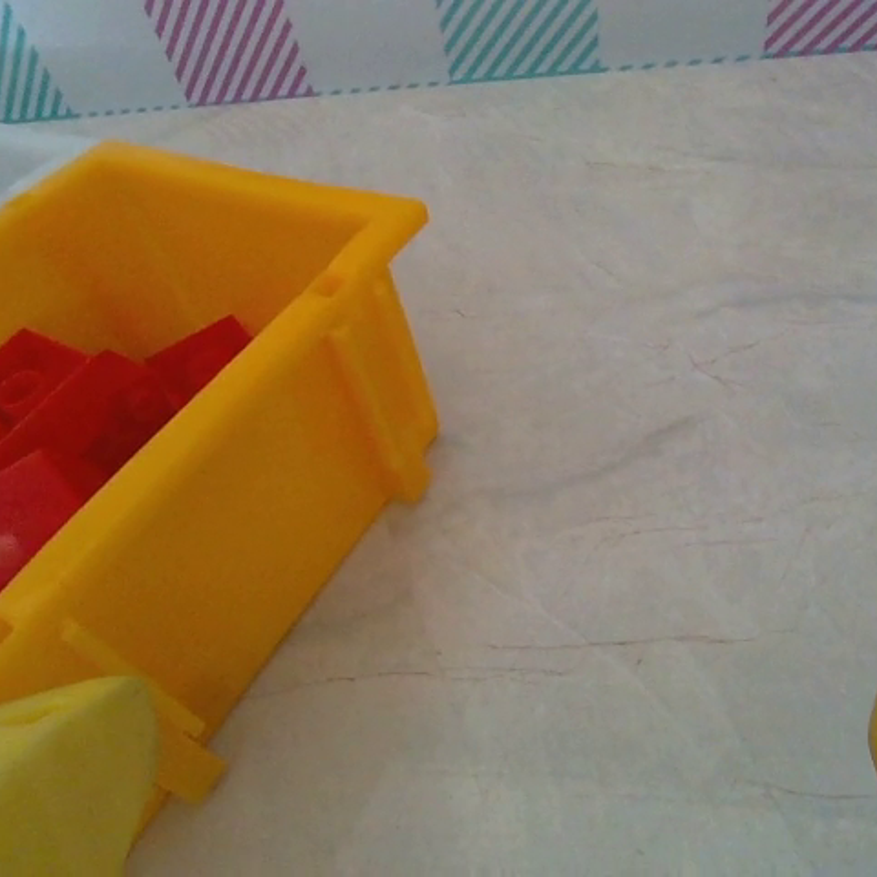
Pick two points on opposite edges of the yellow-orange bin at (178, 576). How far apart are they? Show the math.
Physical size ≈ 16.3 cm
Opposite edges: (180, 158), (180, 795)
Size in the image = 795 - 158 = 637 px
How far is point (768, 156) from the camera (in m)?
0.302
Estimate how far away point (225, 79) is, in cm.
44.0
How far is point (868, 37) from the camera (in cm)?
37.1
